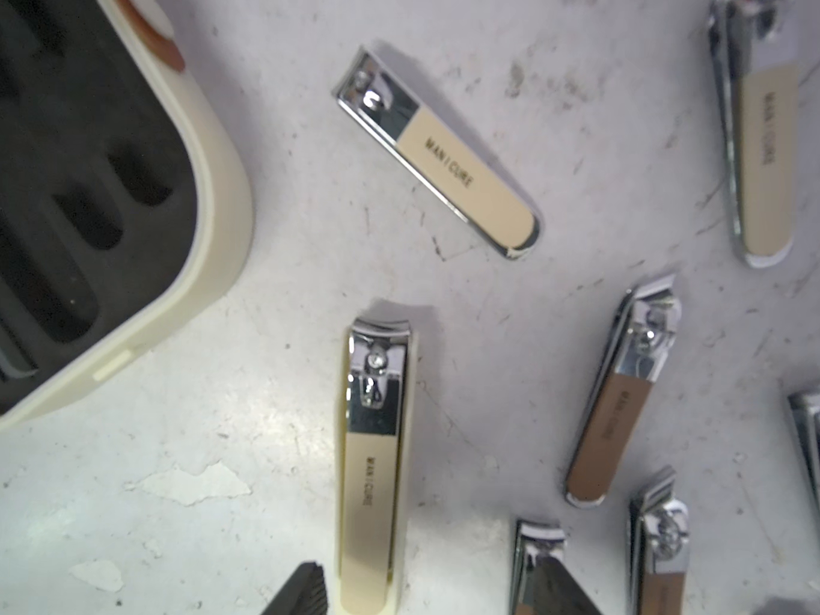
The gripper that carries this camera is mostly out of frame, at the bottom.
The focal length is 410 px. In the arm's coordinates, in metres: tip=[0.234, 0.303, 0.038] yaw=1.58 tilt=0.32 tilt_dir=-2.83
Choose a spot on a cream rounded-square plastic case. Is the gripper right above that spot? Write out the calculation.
Cream rounded-square plastic case: at (29, 314)
Where the gripper would land: (436, 525)
Offset right in the image ≈ -0.100 m
Offset up in the image ≈ 0.058 m
Image right, in the arm's axes = (cos(yaw), sin(yaw)) = (cos(1.58), sin(1.58)) = (-0.009, 1.000)
Image up, in the arm's axes = (-sin(yaw), cos(yaw)) = (-1.000, -0.009)
Move = offset right · image right + offset up · image up = -0.100 · (-0.009, 1.000) + 0.058 · (-1.000, -0.009) = (-0.057, -0.101) m
Goal = tip + move = (0.234, 0.303) + (-0.057, -0.101) = (0.177, 0.202) m
Distance to move = √((-0.057)² + (-0.101)²) = 0.116 m
Lined up (within 0.02 m)? 0.116 ≥ 0.02, so no
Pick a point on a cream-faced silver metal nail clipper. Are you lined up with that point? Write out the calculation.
Cream-faced silver metal nail clipper: at (754, 33)
Where the gripper would land: (436, 525)
Offset right in the image ≈ 0.066 m
Offset up in the image ≈ 0.112 m
Image right, in the arm's axes = (cos(yaw), sin(yaw)) = (cos(1.58), sin(1.58)) = (-0.009, 1.000)
Image up, in the arm's axes = (-sin(yaw), cos(yaw)) = (-1.000, -0.009)
Move = offset right · image right + offset up · image up = 0.066 · (-0.009, 1.000) + 0.112 · (-1.000, -0.009) = (-0.113, 0.065) m
Goal = tip + move = (0.234, 0.303) + (-0.113, 0.065) = (0.121, 0.368) m
Distance to move = √((-0.113)² + 0.065²) = 0.130 m
Lined up (within 0.02 m)? 0.130 ≥ 0.02, so no
